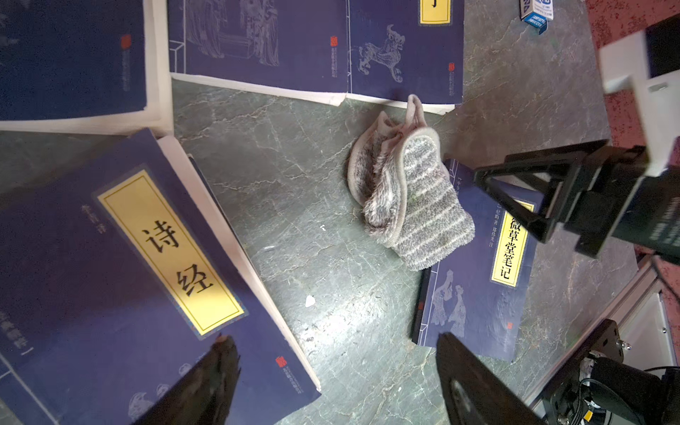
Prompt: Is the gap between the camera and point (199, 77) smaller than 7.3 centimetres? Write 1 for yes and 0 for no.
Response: 0

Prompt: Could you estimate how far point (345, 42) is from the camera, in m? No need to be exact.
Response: 0.21 metres

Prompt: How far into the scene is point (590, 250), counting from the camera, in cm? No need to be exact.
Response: 18 centimetres

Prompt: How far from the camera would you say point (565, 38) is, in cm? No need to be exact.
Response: 38 centimetres

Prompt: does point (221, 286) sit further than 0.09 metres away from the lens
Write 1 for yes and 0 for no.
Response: 1

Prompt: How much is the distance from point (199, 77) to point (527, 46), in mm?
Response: 427 millimetres

